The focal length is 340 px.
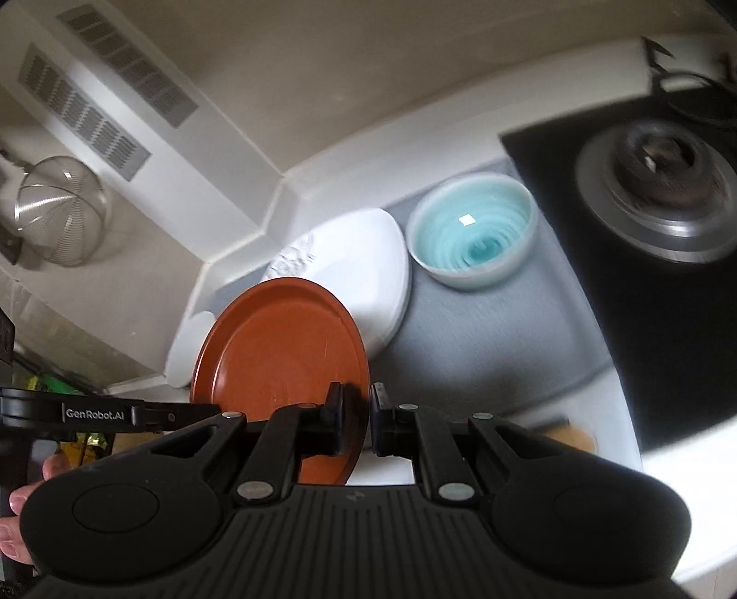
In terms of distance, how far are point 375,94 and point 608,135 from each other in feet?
1.117

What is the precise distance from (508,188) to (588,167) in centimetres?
11.2

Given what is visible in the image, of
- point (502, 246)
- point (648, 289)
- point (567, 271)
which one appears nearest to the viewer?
point (648, 289)

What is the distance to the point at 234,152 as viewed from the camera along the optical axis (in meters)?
0.497

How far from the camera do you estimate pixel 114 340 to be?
1.319 ft

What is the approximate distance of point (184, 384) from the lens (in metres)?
0.440

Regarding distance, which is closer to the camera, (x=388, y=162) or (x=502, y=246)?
(x=502, y=246)

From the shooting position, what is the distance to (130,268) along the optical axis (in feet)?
1.468

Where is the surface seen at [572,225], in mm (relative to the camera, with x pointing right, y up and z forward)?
(203, 76, 272)

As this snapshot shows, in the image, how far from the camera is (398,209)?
41.9 cm

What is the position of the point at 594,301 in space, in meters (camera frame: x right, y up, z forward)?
(0.191, 0.004, 0.229)

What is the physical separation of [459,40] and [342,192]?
0.310 metres

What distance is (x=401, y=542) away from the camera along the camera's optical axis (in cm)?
4.3

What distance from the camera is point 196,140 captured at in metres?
0.432

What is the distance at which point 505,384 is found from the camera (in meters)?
0.244

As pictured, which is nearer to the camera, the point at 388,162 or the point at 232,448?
the point at 232,448

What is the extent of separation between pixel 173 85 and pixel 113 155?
145 mm
